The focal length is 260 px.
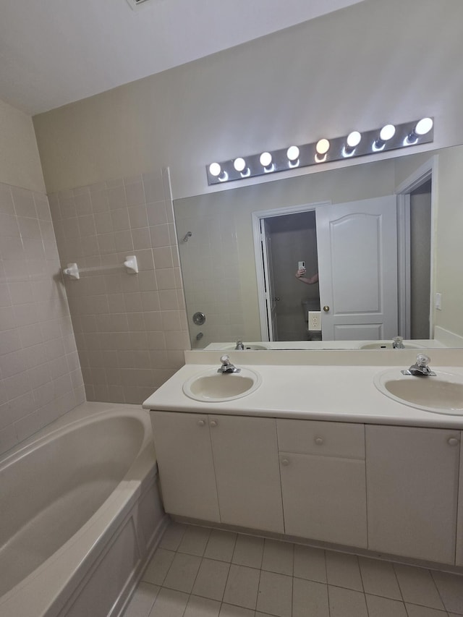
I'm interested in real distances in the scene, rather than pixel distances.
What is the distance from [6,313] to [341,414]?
1.77m

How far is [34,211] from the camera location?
162cm

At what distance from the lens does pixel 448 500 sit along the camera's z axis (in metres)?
0.92

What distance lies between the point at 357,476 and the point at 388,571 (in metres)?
0.48

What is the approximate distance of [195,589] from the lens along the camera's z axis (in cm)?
106

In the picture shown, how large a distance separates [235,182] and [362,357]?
116 cm

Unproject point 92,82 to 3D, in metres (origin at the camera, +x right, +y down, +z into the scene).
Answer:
(-0.77, -1.26, 1.42)

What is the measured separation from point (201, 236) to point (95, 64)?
99cm

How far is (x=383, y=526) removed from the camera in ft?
3.27

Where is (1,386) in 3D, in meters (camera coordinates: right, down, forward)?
(-1.25, 0.43, 1.39)

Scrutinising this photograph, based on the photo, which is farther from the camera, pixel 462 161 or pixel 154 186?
pixel 154 186

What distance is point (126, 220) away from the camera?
5.20 feet

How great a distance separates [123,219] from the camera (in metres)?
1.59

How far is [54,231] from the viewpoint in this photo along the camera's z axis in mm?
1734

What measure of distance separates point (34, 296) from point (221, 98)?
5.18ft

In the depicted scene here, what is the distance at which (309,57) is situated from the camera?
1.20m

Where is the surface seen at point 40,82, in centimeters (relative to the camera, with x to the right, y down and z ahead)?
(-103, -122, 138)

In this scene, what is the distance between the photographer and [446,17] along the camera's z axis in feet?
3.45

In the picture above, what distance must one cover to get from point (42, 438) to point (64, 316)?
0.76m

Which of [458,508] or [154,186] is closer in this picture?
[458,508]

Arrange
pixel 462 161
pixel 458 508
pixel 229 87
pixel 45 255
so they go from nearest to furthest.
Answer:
pixel 458 508, pixel 462 161, pixel 229 87, pixel 45 255

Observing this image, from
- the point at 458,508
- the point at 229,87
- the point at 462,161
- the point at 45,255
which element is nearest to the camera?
the point at 458,508
